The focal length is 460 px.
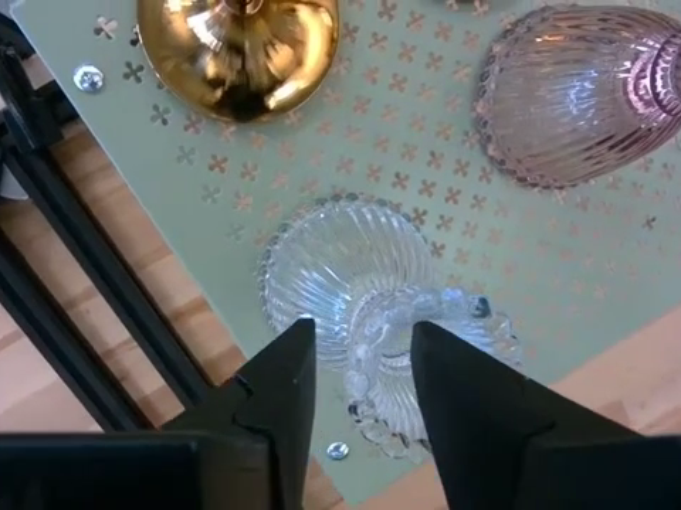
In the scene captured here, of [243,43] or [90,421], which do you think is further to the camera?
[90,421]

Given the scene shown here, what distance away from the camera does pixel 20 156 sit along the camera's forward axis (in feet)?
0.88

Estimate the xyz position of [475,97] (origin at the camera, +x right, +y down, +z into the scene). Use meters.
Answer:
(0.052, -0.060, 0.177)

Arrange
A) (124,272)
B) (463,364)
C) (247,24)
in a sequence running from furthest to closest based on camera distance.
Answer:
(124,272), (247,24), (463,364)

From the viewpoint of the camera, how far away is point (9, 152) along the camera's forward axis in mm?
264

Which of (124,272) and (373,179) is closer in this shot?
(373,179)

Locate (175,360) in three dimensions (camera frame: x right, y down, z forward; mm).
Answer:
(-116, 74, 317)

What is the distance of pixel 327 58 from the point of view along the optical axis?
0.517 ft

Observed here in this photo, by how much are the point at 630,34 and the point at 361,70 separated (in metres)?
0.08

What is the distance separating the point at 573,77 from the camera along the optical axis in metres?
0.15

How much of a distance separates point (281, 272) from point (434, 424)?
0.299ft

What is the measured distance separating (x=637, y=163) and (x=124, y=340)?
0.32m

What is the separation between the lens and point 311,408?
3.59 inches

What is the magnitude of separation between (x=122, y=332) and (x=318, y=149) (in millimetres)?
226

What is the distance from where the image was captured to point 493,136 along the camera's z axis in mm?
179

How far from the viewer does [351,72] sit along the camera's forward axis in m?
0.17

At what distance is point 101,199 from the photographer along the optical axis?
0.30m
